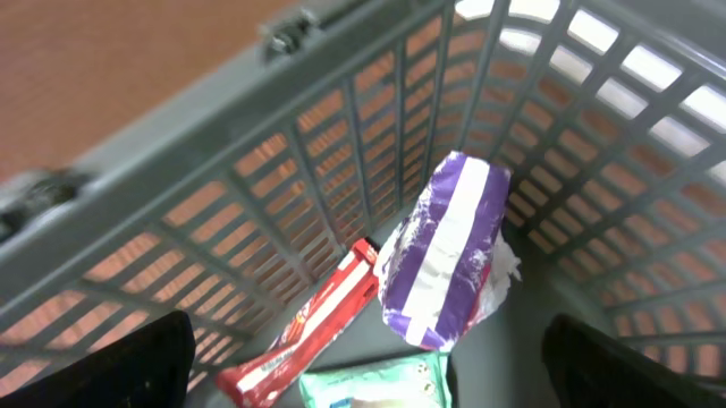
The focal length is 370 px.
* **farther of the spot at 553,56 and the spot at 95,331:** The spot at 553,56.
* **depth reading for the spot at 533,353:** 323 millimeters.
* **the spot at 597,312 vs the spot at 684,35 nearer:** The spot at 684,35.
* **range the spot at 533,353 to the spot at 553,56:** 245 millimeters.
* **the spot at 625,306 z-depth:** 302 millimeters.
